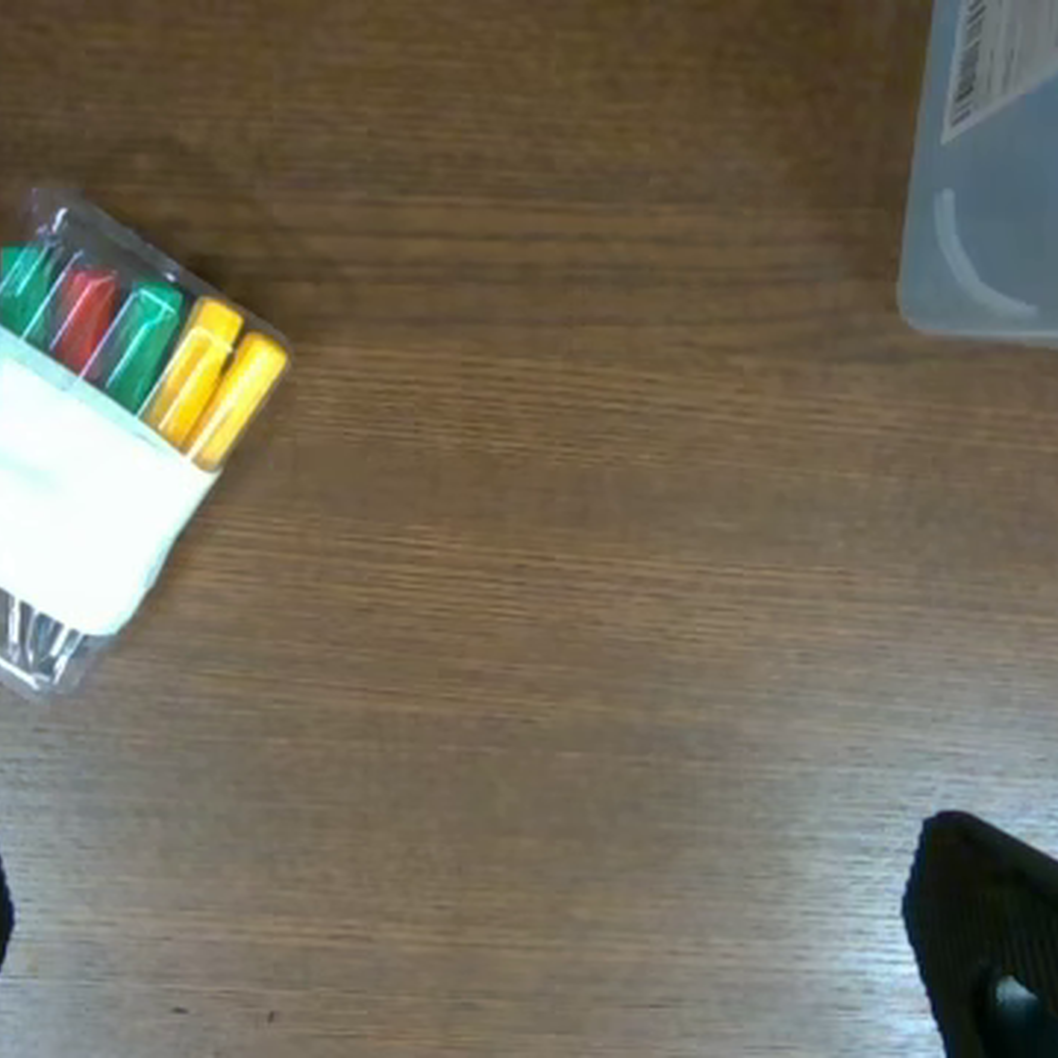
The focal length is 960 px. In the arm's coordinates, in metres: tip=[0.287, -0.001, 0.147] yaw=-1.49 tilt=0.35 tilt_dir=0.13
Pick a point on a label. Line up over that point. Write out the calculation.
Label: at (1000, 48)
Where the gripper would land: (471, 596)
Error right in the picture ≈ 0.108 m
Error up in the picture ≈ 0.123 m
Picture right, in the arm's axes = (cos(yaw), sin(yaw)) = (cos(-1.49), sin(-1.49)) = (0.081, -0.997)
Picture up, in the arm's axes = (-sin(yaw), cos(yaw)) = (0.997, 0.081)
Move = error right · picture right + error up · picture up = 0.108 · (0.081, -0.997) + 0.123 · (0.997, 0.081) = (0.131, -0.098) m
New position = tip + move = (0.287, -0.001) + (0.131, -0.098) = (0.418, -0.099) m
Distance to move = √(0.131² + (-0.098)²) = 0.164 m
Lined up before the move (within 0.02 m)? 0.164 ≥ 0.02, so no
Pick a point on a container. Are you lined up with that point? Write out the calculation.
Container: at (98, 377)
Where the gripper would land: (471, 596)
Error right in the picture ≈ -0.087 m
Error up in the picture ≈ 0.055 m
Picture right, in the arm's axes = (cos(yaw), sin(yaw)) = (cos(-1.49), sin(-1.49)) = (0.081, -0.997)
Picture up, in the arm's axes = (-sin(yaw), cos(yaw)) = (0.997, 0.081)
Move = error right · picture right + error up · picture up = -0.087 · (0.081, -0.997) + 0.055 · (0.997, 0.081) = (0.048, 0.091) m
New position = tip + move = (0.287, -0.001) + (0.048, 0.091) = (0.335, 0.090) m
Distance to move = √(0.048² + 0.091²) = 0.103 m
Lined up (within 0.02 m)? 0.103 ≥ 0.02, so no
